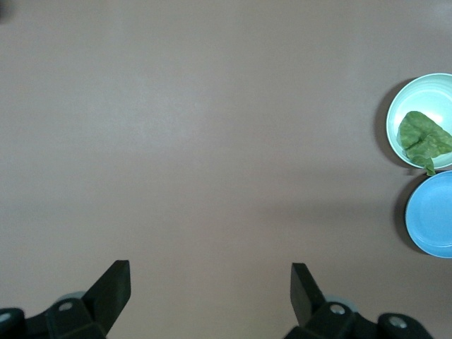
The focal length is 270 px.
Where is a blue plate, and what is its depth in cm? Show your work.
Pixel: (429, 207)
Edge pixels: (428, 179), (428, 253)
Span in pixels = 253 - 179 = 74 px
Real span: about 16.7 cm
Distance from the camera = focal length * real span / span in pixels = 270 * 16.7 / 74 = 60.9 cm
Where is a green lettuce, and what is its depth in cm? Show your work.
Pixel: (424, 140)
Edge pixels: (400, 124), (439, 155)
Span in pixels = sqrt((439 - 400)^2 + (155 - 124)^2) = 50 px
Real span: about 10.3 cm
Distance from the camera = focal length * real span / span in pixels = 270 * 10.3 / 50 = 55.6 cm
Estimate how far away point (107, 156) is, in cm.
63.0
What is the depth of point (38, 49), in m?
0.608
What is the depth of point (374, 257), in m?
0.634
